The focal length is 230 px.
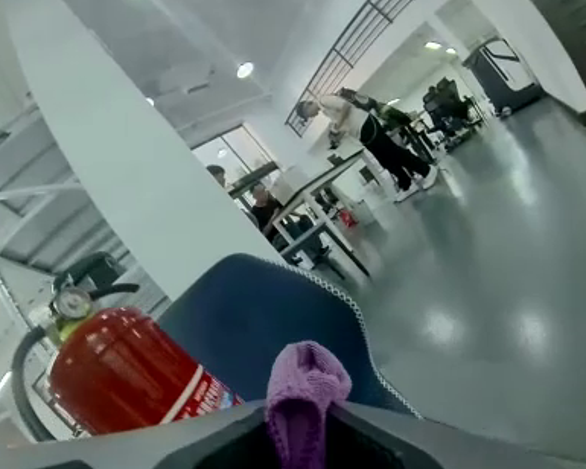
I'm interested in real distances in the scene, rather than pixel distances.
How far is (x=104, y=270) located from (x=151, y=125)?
0.56m

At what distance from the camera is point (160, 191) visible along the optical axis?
0.50m

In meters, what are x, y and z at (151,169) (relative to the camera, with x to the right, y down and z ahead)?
(-0.328, -0.162, 0.507)

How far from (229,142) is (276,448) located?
275.72 inches

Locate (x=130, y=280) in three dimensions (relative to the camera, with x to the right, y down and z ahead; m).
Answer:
(-0.492, 0.118, 0.611)

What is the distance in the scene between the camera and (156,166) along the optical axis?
0.51 m

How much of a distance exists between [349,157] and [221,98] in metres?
4.84

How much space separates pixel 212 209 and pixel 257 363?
0.35m

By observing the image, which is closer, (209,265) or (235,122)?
(209,265)

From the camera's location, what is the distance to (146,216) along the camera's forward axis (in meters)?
0.49

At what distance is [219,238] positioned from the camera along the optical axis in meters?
0.52

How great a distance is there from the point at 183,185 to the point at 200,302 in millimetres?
282

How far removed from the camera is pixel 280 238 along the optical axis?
2668mm

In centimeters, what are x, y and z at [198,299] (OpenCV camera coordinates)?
(-17.3, 11.2, 39.2)

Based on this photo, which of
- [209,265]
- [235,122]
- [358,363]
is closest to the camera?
[358,363]

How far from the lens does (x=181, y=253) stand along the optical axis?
1.613 feet

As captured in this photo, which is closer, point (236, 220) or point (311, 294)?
point (311, 294)

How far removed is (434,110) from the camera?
11.642 ft

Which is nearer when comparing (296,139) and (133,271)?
(133,271)

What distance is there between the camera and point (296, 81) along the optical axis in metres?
5.83

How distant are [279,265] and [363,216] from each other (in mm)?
2470

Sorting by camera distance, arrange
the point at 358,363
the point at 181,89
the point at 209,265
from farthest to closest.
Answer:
the point at 181,89
the point at 209,265
the point at 358,363

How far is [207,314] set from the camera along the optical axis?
381 millimetres
